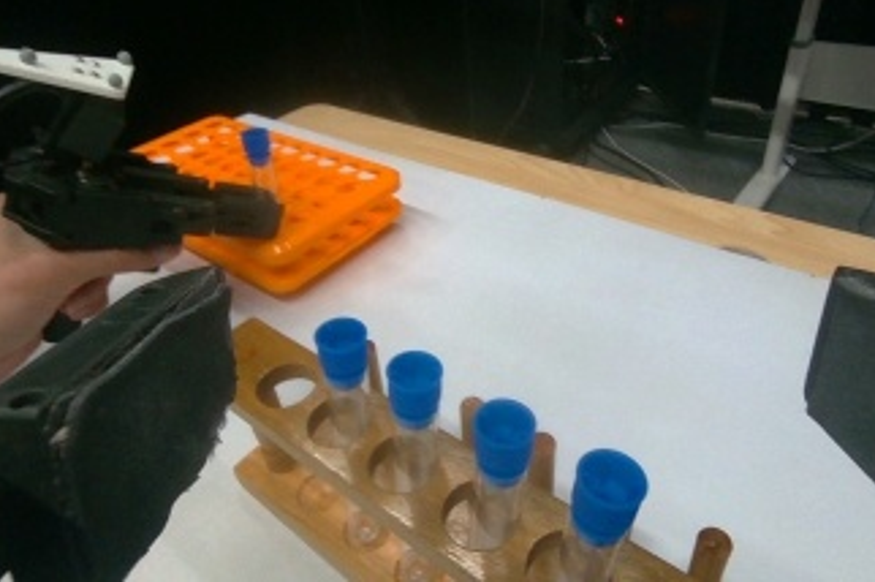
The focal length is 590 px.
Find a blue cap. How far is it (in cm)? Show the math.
Position in the image: (610, 493)
Endpoints: (583, 537), (624, 454)
Size in pixels = √((624 - 583)² + (537 - 454)²) = 93 px
Physical size ≈ 2.1 cm
Depth = focal length · physical size / size in pixels = 590 · 2.1 / 93 = 13.3 cm
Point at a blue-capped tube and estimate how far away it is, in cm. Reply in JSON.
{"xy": [504, 420], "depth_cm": 15.5}
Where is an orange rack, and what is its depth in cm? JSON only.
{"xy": [338, 189], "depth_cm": 42.8}
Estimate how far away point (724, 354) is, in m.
0.329
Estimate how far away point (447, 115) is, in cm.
177.4
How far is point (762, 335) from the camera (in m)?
0.339
